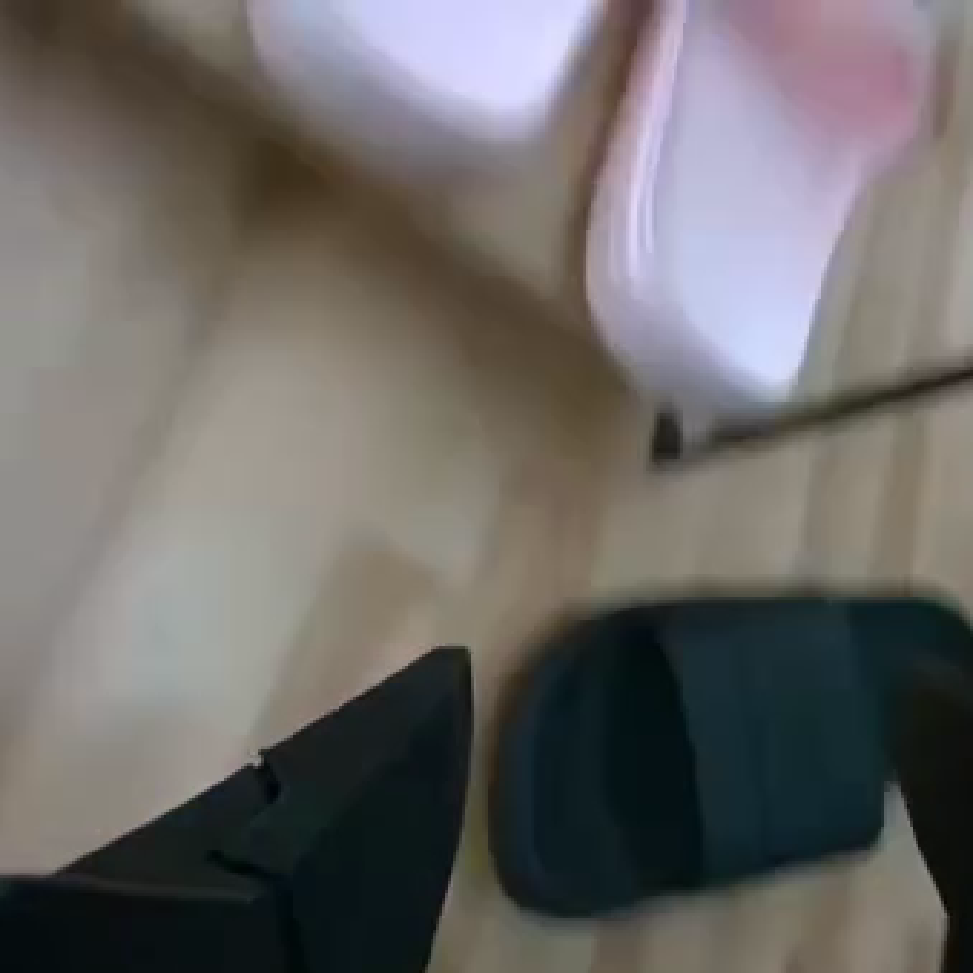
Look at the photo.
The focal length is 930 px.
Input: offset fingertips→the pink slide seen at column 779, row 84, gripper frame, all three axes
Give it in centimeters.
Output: 4.7 cm to the right, 8.7 cm up, 23.1 cm forward
